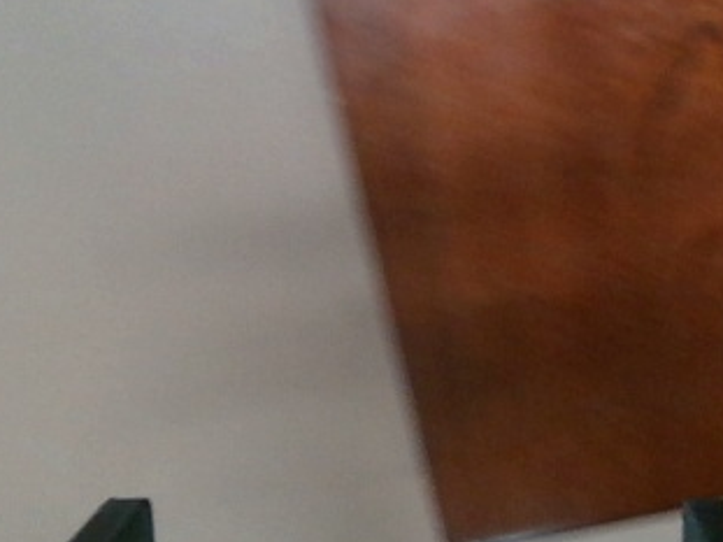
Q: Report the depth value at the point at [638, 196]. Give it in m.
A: ~0.381 m.
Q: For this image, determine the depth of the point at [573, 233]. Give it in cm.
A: ~38.8 cm.
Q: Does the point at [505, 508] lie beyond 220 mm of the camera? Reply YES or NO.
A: YES.
